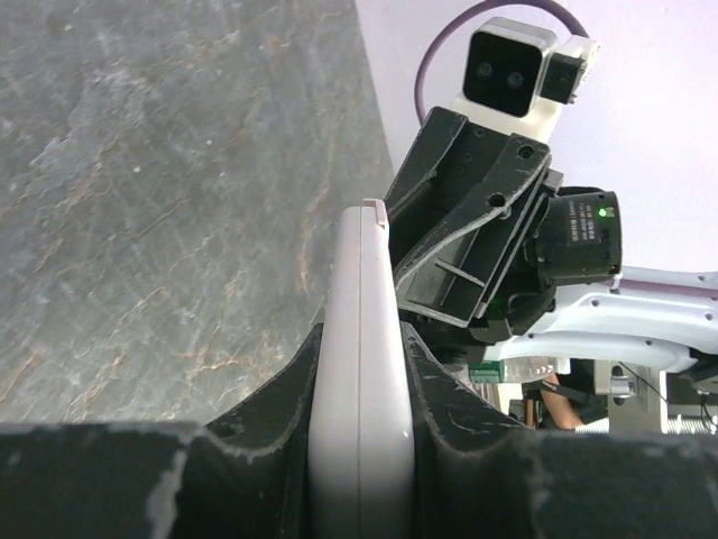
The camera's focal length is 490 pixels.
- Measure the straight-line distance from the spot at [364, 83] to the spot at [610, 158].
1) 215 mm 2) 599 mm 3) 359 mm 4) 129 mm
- 3)
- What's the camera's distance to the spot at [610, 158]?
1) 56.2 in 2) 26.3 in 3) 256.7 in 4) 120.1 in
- 2)
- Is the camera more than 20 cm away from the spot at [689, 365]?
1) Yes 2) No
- 1)
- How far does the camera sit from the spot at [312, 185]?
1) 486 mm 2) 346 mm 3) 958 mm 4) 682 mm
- 1)
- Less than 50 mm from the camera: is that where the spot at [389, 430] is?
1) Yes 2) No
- 2)
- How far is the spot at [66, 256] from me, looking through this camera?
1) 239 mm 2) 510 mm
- 1)
